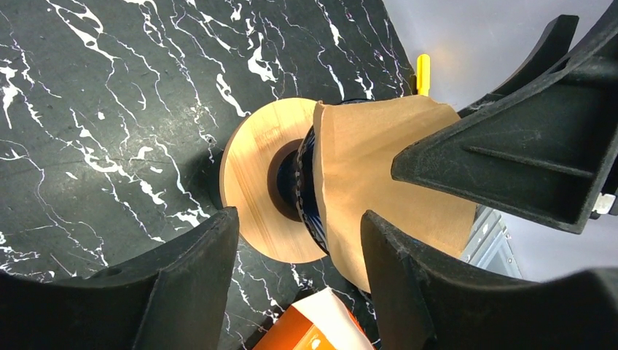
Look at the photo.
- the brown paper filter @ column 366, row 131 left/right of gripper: Right
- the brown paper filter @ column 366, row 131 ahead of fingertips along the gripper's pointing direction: 3.7 cm
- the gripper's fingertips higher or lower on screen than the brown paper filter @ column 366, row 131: Lower
